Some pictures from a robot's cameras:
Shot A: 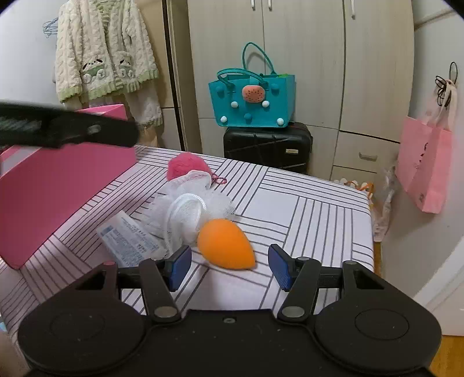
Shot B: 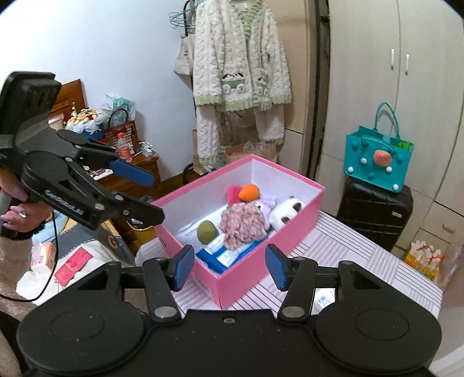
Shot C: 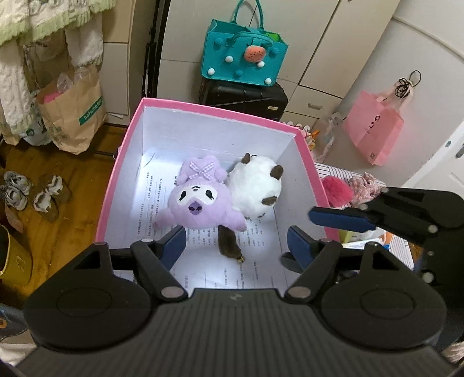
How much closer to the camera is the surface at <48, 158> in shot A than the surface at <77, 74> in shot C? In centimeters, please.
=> 46.2 cm
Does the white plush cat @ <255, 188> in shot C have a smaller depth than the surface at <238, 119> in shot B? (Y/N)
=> Y
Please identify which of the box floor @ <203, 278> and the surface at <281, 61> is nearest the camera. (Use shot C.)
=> the box floor @ <203, 278>
